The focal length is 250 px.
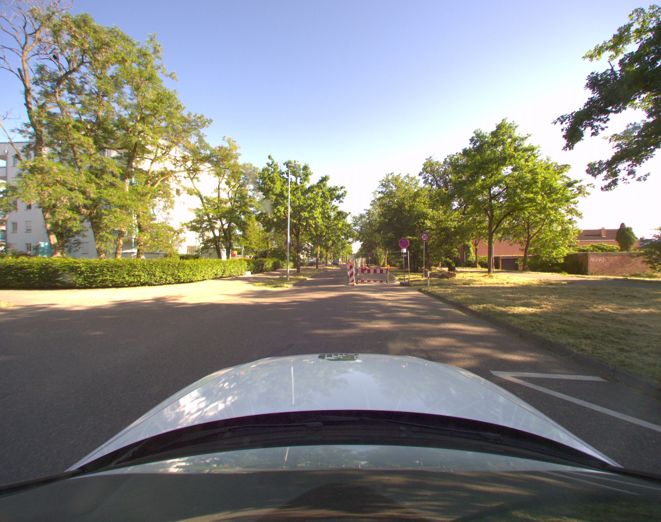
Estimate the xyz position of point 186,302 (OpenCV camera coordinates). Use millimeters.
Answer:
(-6054, 1726, 10071)

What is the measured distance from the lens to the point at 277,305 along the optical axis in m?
8.82

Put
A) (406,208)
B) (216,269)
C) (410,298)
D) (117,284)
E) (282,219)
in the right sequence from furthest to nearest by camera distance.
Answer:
1. (282,219)
2. (406,208)
3. (216,269)
4. (117,284)
5. (410,298)

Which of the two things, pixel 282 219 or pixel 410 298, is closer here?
pixel 410 298

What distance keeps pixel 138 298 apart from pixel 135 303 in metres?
1.38

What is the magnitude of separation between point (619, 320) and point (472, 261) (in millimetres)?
40148

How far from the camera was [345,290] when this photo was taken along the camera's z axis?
504 inches

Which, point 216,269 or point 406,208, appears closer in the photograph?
point 216,269

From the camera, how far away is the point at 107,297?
36.3 ft

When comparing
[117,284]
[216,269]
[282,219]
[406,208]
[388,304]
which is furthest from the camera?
[282,219]

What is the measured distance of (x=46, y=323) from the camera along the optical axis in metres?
6.60

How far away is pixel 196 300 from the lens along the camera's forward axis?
10.6 m

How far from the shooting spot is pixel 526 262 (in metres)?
25.7

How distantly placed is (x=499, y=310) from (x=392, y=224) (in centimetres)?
1959

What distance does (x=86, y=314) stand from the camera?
7.74 metres

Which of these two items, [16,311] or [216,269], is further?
[216,269]

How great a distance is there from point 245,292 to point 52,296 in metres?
8.23

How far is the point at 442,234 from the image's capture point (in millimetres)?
24215

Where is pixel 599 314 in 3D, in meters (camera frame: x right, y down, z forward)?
(6.28, 1.28, 5.87)

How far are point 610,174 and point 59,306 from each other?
66.4 feet

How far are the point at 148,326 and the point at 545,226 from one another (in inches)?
1366

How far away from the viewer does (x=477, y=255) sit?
36.0 metres

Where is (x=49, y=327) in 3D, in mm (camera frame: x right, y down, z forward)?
(-7038, 1655, 6089)
